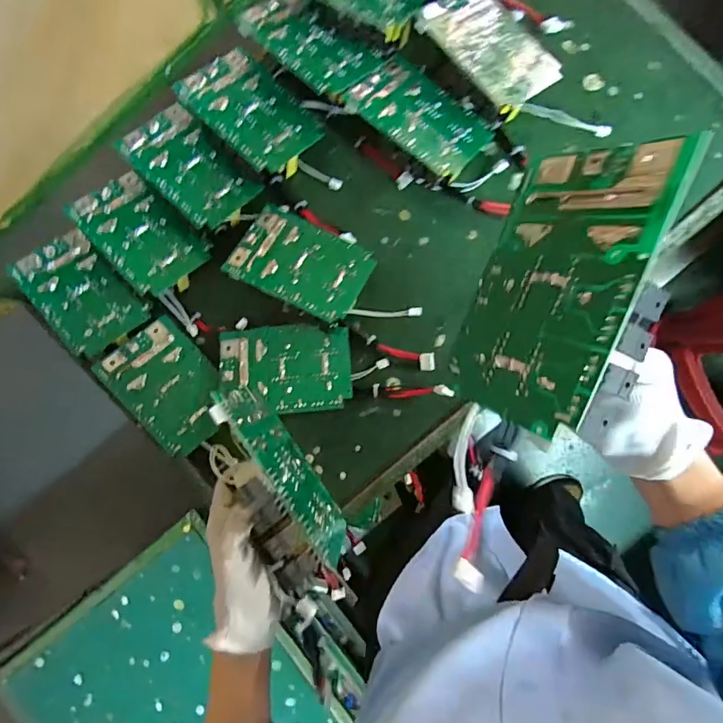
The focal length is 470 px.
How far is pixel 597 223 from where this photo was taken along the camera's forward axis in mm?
260

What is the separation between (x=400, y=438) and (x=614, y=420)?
0.331m

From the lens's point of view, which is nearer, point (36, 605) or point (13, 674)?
point (13, 674)

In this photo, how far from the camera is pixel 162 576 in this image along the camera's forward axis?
92.8 cm

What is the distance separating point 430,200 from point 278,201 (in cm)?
20.2

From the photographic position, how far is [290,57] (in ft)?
1.890

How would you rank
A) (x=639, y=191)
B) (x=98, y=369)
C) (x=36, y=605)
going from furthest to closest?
(x=36, y=605)
(x=98, y=369)
(x=639, y=191)

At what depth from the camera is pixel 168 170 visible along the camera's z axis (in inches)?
23.44

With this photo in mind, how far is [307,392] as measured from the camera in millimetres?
571

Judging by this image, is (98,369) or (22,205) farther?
(98,369)

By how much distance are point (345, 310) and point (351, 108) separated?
0.242 metres

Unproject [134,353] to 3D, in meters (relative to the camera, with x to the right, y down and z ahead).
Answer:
(-0.294, -0.010, 0.608)

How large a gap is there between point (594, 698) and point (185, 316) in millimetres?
586

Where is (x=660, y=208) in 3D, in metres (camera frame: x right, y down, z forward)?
(0.147, -0.075, 0.230)

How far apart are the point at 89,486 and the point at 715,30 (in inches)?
84.55

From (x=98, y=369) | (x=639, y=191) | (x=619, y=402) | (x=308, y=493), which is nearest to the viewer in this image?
(x=639, y=191)

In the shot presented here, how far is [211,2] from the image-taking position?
0.504 m

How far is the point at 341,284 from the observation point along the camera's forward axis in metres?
0.580

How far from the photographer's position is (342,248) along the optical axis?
595mm

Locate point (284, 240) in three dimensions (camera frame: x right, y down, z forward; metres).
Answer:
(-0.098, -0.154, 0.598)

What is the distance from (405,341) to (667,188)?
1.386ft

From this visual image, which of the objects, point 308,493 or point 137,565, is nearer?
point 308,493

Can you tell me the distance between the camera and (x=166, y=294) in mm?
629
